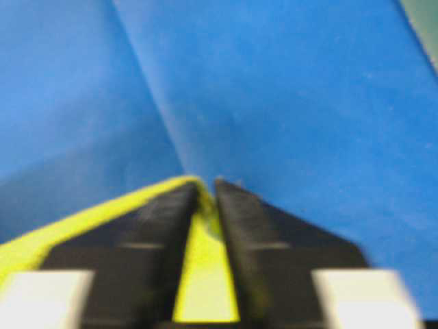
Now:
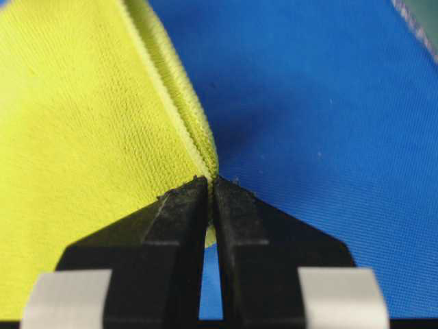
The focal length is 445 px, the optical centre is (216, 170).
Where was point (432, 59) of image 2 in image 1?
out of view
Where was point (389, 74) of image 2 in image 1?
out of view
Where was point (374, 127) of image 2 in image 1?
out of view
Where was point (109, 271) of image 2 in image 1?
on the gripper
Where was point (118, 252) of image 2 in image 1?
on the gripper
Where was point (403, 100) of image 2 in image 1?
out of view
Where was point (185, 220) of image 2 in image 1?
on the gripper
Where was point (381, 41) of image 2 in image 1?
out of view
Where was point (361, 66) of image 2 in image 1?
out of view
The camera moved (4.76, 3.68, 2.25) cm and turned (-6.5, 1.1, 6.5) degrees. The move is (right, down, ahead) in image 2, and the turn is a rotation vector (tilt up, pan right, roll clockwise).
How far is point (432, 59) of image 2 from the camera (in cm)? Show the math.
In image 1: out of view, so can't triangulate
Estimated depth ≈ 22.4 cm
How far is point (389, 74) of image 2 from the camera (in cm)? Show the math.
In image 1: out of view, so can't triangulate
Estimated depth ≈ 22.2 cm
